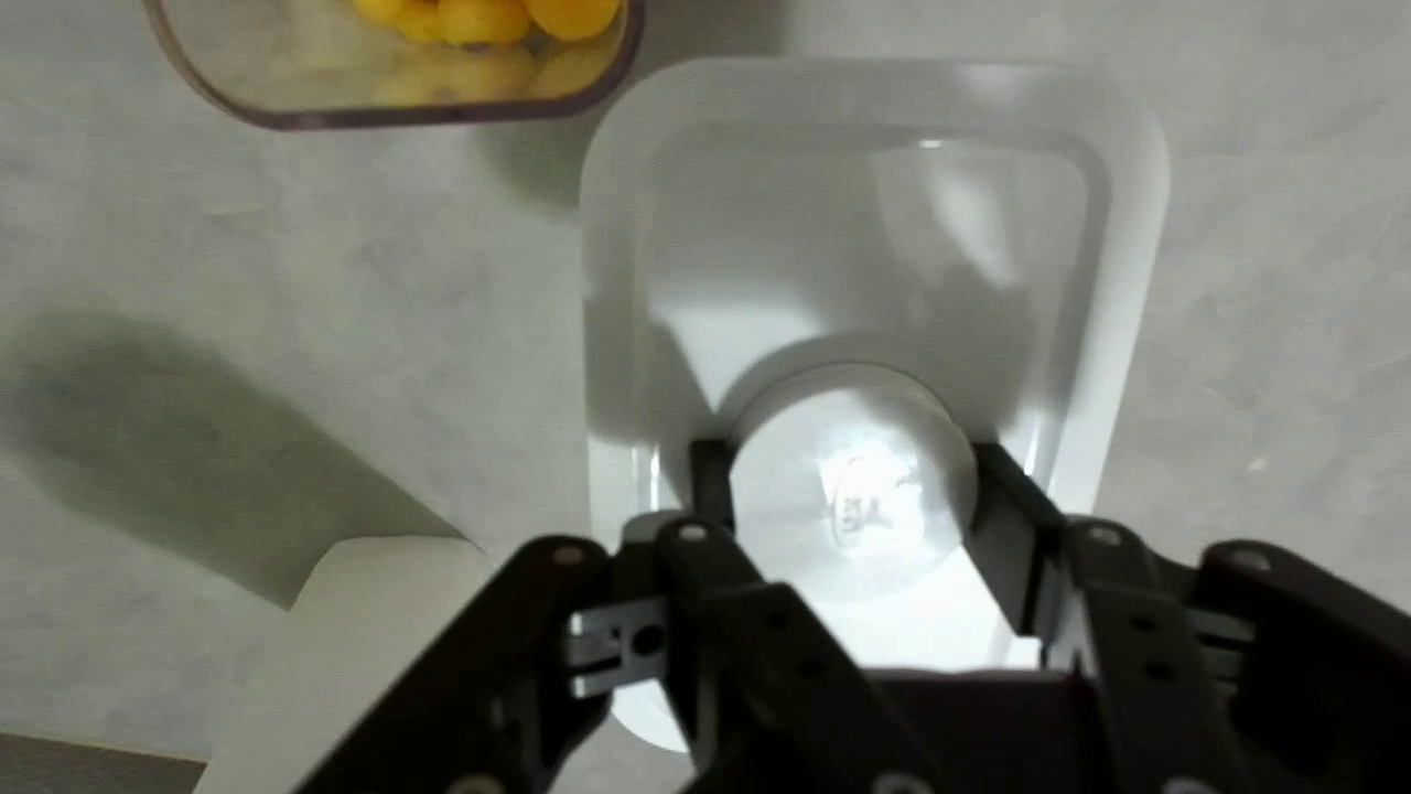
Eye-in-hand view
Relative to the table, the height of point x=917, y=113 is 20.6 cm.
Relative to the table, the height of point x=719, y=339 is 20.6 cm.
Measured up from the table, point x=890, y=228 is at 20.6 cm.
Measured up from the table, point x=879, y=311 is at 20.7 cm.
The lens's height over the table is 34.7 cm.
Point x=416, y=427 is 0.0 cm above the table.
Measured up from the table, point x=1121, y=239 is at 21.0 cm.
